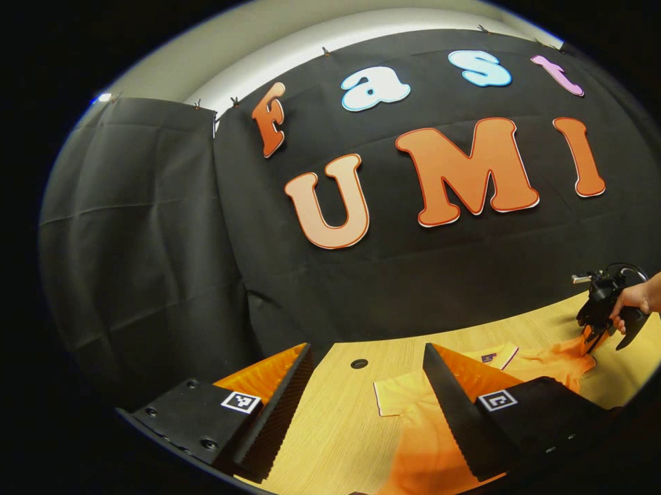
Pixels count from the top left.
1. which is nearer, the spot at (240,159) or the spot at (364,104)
That would be the spot at (364,104).
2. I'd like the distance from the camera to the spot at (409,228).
54.5 cm.
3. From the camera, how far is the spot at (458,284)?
About 51.7 cm from the camera.
